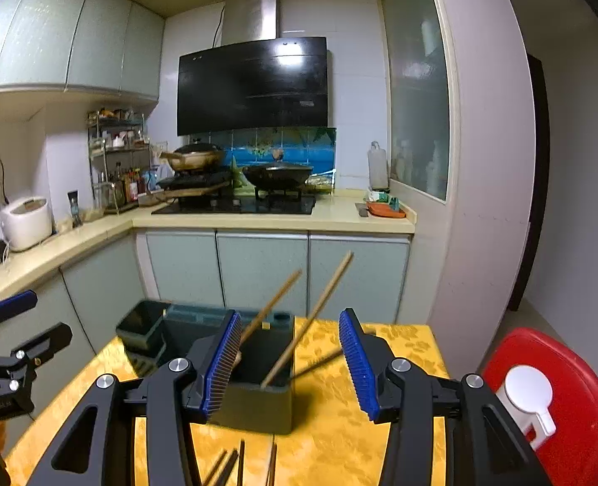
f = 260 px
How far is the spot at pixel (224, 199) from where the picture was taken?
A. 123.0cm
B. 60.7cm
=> A. 123.0cm
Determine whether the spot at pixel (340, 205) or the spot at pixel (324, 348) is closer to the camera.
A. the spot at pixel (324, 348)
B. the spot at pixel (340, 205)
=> A. the spot at pixel (324, 348)
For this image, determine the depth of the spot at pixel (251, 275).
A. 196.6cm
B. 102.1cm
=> B. 102.1cm
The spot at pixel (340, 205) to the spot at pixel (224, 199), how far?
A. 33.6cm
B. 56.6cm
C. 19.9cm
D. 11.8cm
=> B. 56.6cm
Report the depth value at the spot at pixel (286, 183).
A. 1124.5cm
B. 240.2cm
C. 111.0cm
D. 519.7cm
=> C. 111.0cm
